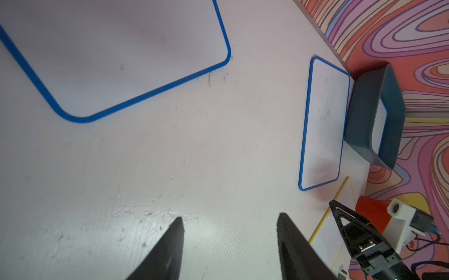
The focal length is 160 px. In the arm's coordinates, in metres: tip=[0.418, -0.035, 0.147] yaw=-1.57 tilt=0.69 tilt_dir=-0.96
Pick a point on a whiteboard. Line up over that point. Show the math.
Whiteboard: pixel (328, 90)
Spot straight below the gripper: (168, 170)
Gap right in the picture ~ 0.406 m
Gap up in the picture ~ 0.133 m
Picture right, in the arm's axes = (cos(yaw), sin(yaw)) = (cos(-1.57), sin(-1.57)) = (0.001, -1.000)
Picture up, in the arm's axes = (-sin(yaw), cos(yaw)) = (1.000, 0.001)
Move = gap right * picture right + gap up * picture up = 0.406 * (0.001, -1.000) + 0.133 * (1.000, 0.001) = (0.133, -0.406) m
Goal = tip + move = (0.418, -0.035) + (0.133, -0.406) = (0.551, -0.441) m
Distance to move = sqrt(0.133**2 + (-0.406)**2) = 0.427 m
Lined up to begin with (within 0.02 m)? 0.427 >= 0.02, so no
